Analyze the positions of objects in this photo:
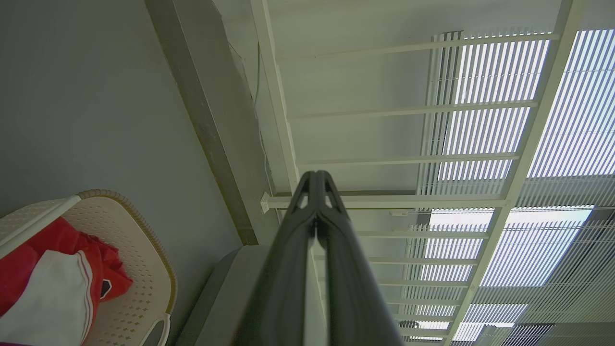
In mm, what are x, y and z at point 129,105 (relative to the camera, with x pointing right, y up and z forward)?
(-393, 134, 510)

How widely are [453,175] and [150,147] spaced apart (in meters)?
1.093

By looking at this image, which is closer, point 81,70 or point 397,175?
point 81,70

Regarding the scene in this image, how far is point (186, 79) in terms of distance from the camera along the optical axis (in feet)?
2.124

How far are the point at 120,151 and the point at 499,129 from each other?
1.144 metres

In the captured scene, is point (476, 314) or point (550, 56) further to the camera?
point (476, 314)

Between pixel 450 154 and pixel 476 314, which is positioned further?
pixel 476 314

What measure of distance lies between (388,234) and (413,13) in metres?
0.891

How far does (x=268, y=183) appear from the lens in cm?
112.8

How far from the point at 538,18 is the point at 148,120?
120.0 centimetres

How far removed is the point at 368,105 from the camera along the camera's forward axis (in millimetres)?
997

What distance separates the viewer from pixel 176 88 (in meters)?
0.656

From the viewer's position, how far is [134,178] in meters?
0.517

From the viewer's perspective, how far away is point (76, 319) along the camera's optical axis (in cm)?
32.7

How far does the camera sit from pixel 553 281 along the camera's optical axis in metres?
1.258

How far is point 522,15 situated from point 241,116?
1001 mm

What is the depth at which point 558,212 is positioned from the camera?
1.045 metres

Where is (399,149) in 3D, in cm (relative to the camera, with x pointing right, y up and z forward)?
(42.6, 7.3, 107.7)

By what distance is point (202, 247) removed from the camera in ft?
2.436

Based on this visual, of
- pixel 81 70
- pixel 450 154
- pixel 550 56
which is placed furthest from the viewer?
pixel 450 154

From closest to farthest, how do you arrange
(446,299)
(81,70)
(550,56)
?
(81,70) < (550,56) < (446,299)

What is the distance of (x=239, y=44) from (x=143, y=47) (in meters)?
0.377

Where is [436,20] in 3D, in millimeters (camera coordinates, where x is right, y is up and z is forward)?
(433, 483, 765)
